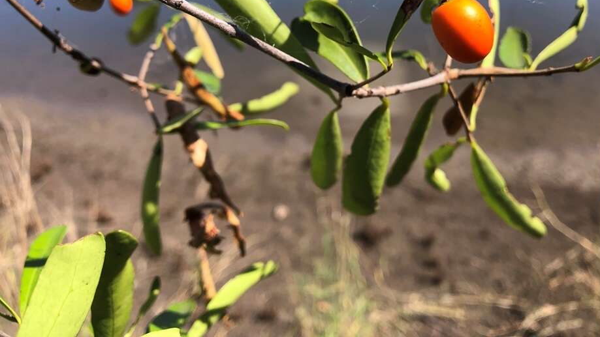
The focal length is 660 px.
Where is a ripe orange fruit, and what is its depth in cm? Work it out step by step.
Location: (463, 29)
Edges: (446, 2), (482, 59)
Size in the image = sqrt((482 - 446)**2 + (59 - 2)**2) = 67 px
Physical size ~ 1.3 cm
Distance = focal length * physical size / size in the image = 660 * 1.3 / 67 = 12.8 cm
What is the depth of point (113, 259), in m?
0.133
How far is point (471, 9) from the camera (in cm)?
12.2
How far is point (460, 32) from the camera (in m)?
0.122
